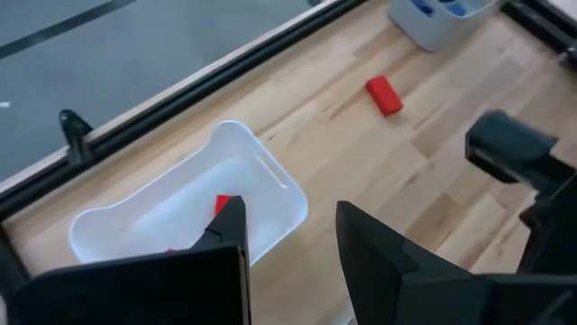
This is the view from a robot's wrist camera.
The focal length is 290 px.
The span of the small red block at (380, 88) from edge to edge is 34 millimeters.
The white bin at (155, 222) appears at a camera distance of 344 millimeters.
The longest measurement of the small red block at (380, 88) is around 64 millimeters.
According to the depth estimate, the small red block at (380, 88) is 439 millimeters from the camera.
